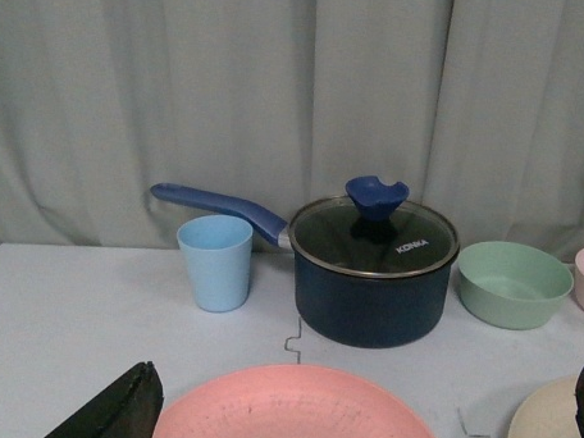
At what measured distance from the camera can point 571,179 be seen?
0.572 meters

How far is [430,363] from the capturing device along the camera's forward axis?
477 millimetres

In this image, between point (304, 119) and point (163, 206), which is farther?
point (163, 206)

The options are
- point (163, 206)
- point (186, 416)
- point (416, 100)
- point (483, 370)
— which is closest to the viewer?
point (186, 416)

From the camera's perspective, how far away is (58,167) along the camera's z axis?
601 millimetres

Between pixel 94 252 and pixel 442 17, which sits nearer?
pixel 442 17

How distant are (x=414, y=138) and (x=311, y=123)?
0.362 ft

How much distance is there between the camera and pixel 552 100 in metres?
0.527

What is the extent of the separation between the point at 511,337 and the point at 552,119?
233 millimetres

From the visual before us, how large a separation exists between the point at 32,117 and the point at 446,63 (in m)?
0.437

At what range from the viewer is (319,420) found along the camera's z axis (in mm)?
407

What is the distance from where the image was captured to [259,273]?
2.012 ft

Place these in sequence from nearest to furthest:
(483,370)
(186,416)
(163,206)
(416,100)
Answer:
(186,416)
(483,370)
(416,100)
(163,206)

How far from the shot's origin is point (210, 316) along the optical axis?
54.1cm

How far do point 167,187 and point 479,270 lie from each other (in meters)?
0.375

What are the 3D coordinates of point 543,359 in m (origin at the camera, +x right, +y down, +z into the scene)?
(0.246, 0.137, 0.480)

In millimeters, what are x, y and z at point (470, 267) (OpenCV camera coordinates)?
(208, 56, 586)

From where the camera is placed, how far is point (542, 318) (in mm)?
508

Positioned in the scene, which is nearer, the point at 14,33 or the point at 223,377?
the point at 223,377

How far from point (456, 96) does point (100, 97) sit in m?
0.360

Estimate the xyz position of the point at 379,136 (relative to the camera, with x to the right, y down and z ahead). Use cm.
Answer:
(9.4, -8.8, 55.2)

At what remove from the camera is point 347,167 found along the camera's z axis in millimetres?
570

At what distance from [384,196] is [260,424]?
0.233 metres
